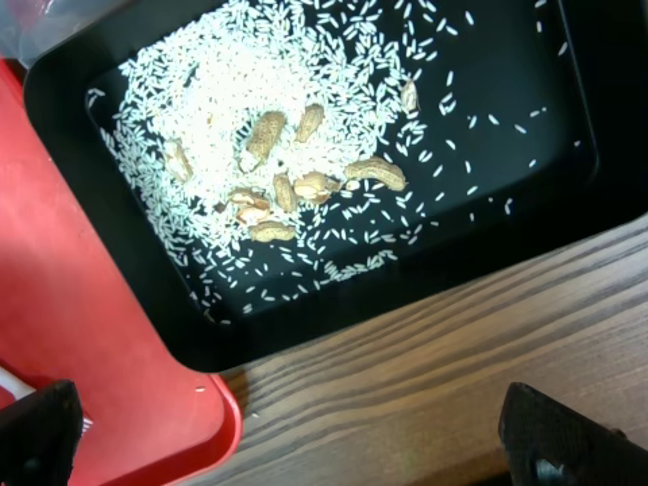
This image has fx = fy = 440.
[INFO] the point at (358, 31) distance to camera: 22.4 centimetres.
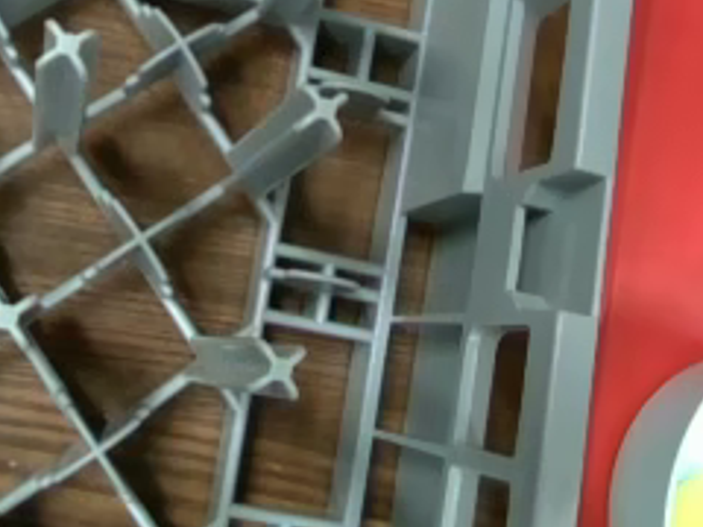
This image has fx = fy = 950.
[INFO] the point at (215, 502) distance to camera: 25.8 centimetres.
